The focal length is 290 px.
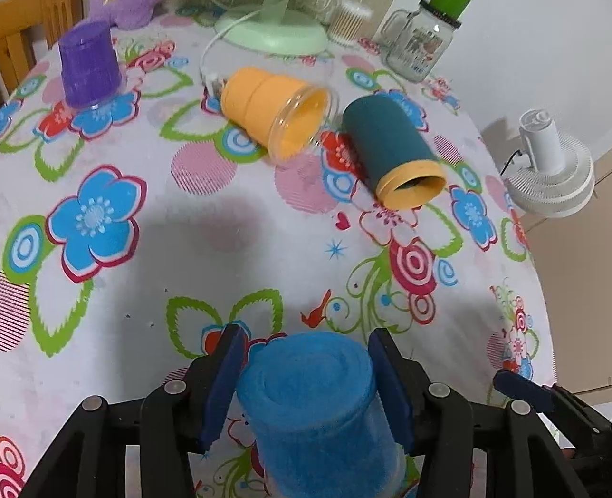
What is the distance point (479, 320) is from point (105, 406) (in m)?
0.289

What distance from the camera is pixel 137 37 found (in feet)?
0.912

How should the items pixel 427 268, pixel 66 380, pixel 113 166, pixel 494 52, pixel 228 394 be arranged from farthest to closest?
1. pixel 494 52
2. pixel 427 268
3. pixel 113 166
4. pixel 66 380
5. pixel 228 394

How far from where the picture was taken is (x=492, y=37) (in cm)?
41.8

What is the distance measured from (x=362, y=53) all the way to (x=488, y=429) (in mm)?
516

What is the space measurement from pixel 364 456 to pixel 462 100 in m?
0.782

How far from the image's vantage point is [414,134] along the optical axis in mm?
235

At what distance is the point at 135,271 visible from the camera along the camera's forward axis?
6.71 inches

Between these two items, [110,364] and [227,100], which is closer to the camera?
[110,364]

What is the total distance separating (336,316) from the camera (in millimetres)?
201

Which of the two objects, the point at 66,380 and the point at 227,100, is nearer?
the point at 66,380

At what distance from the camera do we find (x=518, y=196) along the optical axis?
2.037 ft

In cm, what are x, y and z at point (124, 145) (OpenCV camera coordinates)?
(-15.6, -9.0, 20.6)

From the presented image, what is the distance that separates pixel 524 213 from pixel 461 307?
4.030ft

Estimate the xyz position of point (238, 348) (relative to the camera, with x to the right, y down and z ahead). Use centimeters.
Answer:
(-2.6, 3.8, 10.4)

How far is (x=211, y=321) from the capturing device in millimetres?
174

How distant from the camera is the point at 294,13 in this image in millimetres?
361

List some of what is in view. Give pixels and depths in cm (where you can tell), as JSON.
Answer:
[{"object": "green lid", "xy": [450, 1]}, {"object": "blue fuzzy cup", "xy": [319, 417], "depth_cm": 8.6}, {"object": "orange cup", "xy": [278, 112], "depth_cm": 19.1}, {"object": "wooden chair", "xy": [16, 28]}, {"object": "white fan", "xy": [552, 170]}, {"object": "purple cup", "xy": [90, 64], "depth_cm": 17.2}]
